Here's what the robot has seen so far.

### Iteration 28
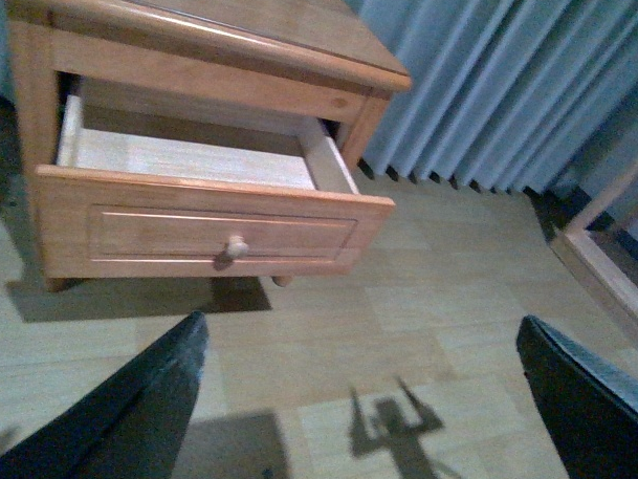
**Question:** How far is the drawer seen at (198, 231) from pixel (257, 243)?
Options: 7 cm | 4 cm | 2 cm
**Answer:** 7 cm

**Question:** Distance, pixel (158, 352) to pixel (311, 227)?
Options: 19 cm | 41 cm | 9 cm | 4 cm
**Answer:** 41 cm


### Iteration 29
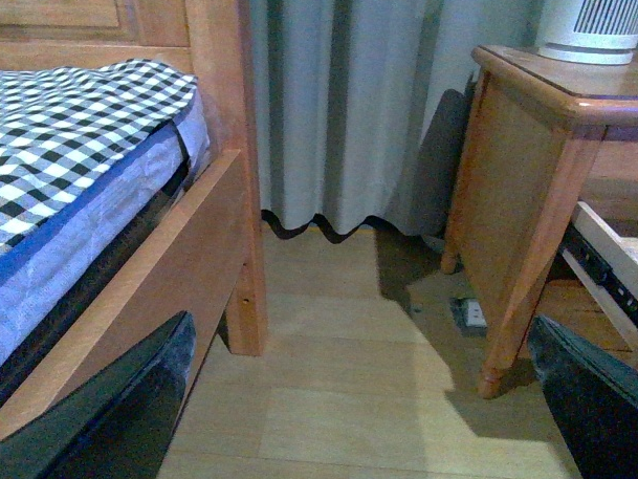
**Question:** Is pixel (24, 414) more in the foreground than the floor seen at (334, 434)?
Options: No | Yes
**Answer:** Yes

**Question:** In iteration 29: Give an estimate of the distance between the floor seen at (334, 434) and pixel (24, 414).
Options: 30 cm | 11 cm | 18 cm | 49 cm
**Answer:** 49 cm

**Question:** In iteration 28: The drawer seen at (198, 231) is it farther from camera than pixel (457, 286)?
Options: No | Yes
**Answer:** No

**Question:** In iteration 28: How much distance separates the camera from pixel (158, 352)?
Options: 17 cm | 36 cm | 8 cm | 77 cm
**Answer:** 8 cm

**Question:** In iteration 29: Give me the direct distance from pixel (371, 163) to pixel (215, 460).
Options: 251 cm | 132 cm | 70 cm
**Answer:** 70 cm

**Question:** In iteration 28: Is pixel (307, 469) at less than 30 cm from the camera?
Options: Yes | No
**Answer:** No

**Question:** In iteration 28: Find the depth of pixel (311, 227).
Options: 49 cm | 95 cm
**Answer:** 49 cm

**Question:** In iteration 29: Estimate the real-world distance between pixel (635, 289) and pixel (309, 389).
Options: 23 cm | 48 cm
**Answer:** 48 cm

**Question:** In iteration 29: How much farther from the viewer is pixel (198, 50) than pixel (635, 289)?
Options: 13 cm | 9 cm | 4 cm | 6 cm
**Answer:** 9 cm

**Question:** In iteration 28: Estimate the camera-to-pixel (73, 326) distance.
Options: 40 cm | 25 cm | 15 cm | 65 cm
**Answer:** 65 cm

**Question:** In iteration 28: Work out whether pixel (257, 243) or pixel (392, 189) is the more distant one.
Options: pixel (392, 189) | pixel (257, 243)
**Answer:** pixel (392, 189)

